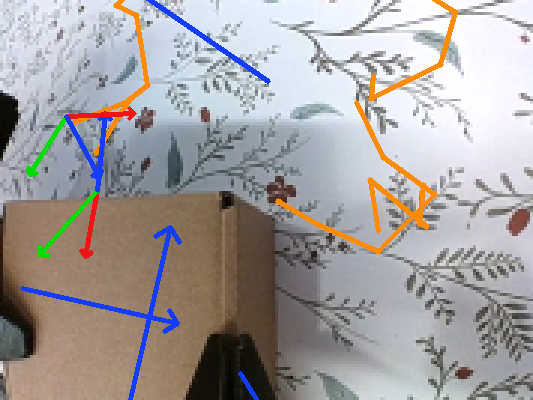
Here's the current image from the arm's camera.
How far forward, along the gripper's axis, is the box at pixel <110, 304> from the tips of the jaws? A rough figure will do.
19mm
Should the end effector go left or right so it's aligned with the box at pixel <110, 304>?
Left
